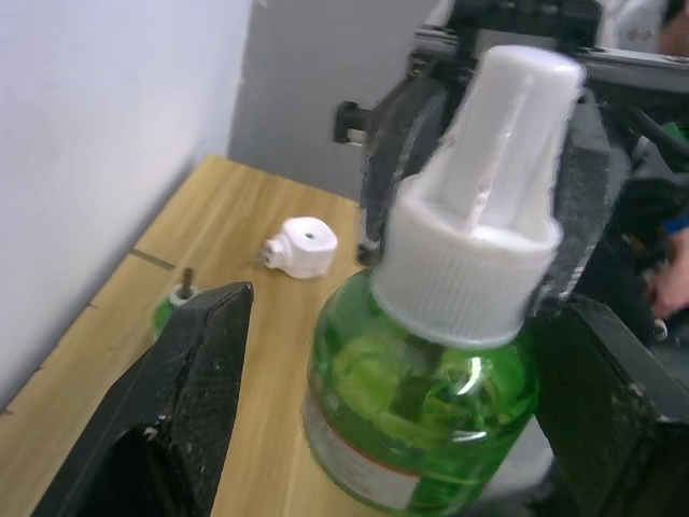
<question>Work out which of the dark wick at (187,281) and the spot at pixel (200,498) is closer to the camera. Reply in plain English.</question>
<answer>The spot at pixel (200,498), by the look of it.</answer>
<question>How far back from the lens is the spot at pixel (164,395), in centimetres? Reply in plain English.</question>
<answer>6 cm from the camera.</answer>
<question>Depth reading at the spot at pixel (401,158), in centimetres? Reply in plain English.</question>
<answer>8 cm or so.</answer>
